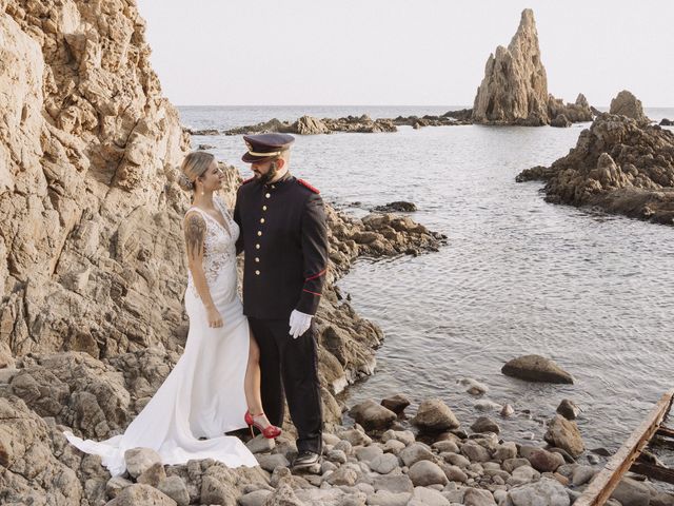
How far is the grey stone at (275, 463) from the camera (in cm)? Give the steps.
Edges: (259, 463), (289, 462)
Real size ~ 26.0 cm
Apparent size = sqrt((289 - 259)**2 + (463 - 462)**2) = 30 px
Focal length ~ 680 px
Distance from the camera = focal length * real size / apparent size = 680 * 26.0 / 30 = 589.3 cm
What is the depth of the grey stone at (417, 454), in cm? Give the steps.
Edges: (400, 457), (431, 451)
Real size ~ 34.8 cm
Apparent size = sqrt((431 - 400)**2 + (457 - 451)**2) = 32 px
Distance from the camera = focal length * real size / apparent size = 680 * 34.8 / 32 = 739.5 cm
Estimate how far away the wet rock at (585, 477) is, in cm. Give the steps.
Edges: (572, 471), (597, 471)
Real size ~ 29.7 cm
Apparent size = 597 - 572 = 25 px
Distance from the camera = focal length * real size / apparent size = 680 * 29.7 / 25 = 807.8 cm
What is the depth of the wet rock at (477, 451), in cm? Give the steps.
Edges: (461, 445), (489, 459)
Real size ~ 39.6 cm
Apparent size = sqrt((489 - 461)**2 + (459 - 445)**2) = 31 px
Distance from the camera = focal length * real size / apparent size = 680 * 39.6 / 31 = 868.6 cm
